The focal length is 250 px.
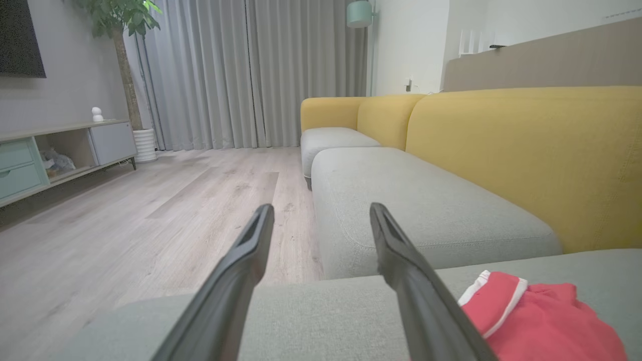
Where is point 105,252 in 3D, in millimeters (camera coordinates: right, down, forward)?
(-983, 282, 1083)

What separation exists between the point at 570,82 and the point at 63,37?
3.42m

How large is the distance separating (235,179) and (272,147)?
1.51 m

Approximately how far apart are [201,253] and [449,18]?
6.509ft

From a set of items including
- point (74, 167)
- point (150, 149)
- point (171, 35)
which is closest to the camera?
point (74, 167)

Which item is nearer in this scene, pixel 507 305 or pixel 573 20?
pixel 507 305

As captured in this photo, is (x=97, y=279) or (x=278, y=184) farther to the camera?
(x=278, y=184)

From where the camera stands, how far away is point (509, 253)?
55.1 cm

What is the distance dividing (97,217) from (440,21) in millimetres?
2522

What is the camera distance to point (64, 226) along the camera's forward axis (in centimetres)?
131.3

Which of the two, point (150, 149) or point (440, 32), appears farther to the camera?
point (150, 149)

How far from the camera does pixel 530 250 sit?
21.96 inches

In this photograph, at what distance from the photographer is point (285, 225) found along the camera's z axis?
130.7cm

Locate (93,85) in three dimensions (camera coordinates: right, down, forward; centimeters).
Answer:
(-220.6, -102.8, 226.8)

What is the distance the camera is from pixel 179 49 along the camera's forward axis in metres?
3.01

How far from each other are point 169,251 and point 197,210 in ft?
1.46

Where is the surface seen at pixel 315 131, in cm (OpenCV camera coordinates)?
(-5.3, -56.6, 229.7)

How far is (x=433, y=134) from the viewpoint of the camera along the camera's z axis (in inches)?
49.01

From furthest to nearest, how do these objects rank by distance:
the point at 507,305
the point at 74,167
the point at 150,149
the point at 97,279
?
the point at 150,149 > the point at 74,167 > the point at 97,279 > the point at 507,305

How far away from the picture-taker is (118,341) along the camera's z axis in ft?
0.94

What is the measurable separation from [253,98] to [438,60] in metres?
2.41

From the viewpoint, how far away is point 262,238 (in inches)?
3.37

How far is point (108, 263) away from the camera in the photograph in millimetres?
1009
